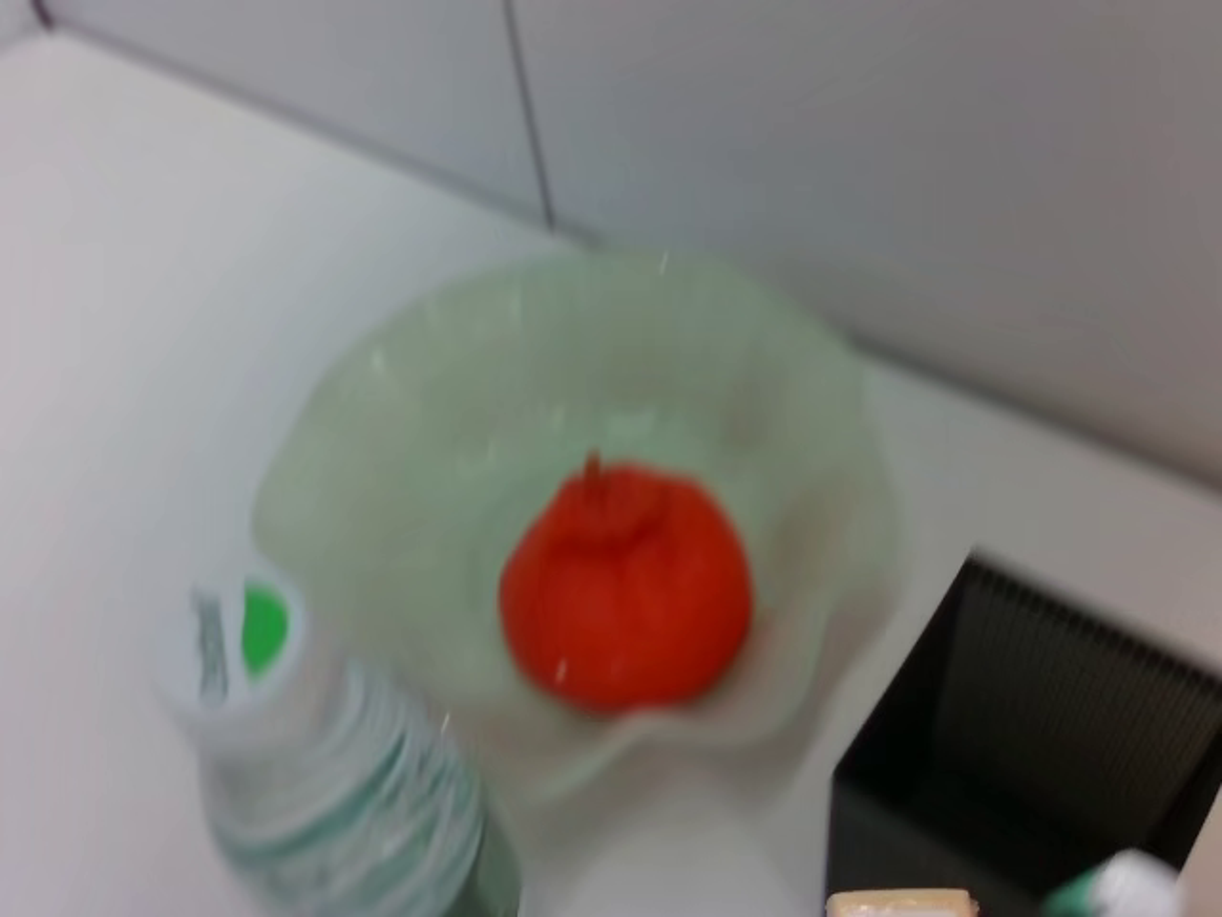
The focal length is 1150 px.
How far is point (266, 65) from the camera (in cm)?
60.9
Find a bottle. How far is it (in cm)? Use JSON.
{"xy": [325, 801], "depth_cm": 25.0}
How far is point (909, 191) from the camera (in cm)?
41.1
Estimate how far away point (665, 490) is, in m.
0.37
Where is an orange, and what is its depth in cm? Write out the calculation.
Pixel: (623, 591)
Edges: (563, 701), (702, 484)
Apparent size = sqrt((702 - 563)^2 + (701 - 484)^2) = 258 px
Real size: about 8.5 cm
Depth = focal length * real size / apparent size = 1150 * 8.5 / 258 = 37.9 cm
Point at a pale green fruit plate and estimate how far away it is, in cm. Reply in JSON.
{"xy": [802, 402], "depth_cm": 41.9}
